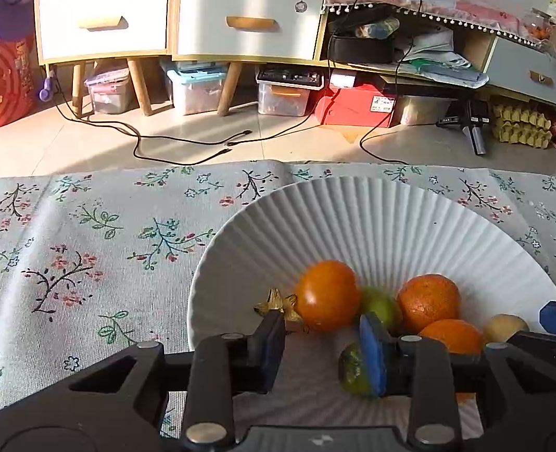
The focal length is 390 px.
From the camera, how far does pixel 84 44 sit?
0.834 metres

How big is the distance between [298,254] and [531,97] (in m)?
1.280

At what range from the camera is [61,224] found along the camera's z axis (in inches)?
9.31

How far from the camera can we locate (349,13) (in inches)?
34.40

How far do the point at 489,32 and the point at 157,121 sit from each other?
3.281 feet

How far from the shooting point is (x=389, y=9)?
2.853 feet

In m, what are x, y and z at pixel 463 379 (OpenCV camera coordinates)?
(0.045, 0.038, 0.082)

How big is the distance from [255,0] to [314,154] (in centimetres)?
42.2

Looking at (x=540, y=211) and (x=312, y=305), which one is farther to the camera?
(x=540, y=211)

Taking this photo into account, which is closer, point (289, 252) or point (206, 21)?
point (289, 252)

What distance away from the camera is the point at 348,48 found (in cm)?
92.8

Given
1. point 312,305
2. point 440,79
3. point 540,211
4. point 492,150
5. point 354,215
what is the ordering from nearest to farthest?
point 312,305, point 354,215, point 540,211, point 440,79, point 492,150

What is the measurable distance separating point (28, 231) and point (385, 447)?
0.868 ft

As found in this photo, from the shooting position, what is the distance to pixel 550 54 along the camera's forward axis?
0.944 meters

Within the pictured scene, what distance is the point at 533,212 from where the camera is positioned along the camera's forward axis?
0.303 m

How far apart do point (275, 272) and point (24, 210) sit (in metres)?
0.202

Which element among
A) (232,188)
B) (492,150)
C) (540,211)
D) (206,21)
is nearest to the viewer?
(232,188)

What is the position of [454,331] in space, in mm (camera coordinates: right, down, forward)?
(77, 47, 155)

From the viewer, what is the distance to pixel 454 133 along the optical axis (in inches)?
45.63

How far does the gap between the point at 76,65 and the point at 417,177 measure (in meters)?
0.978

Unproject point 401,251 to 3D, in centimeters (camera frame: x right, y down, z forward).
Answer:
(7.5, 1.5, 22.9)

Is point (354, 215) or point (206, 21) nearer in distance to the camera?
point (354, 215)

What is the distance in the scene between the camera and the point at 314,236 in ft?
0.721
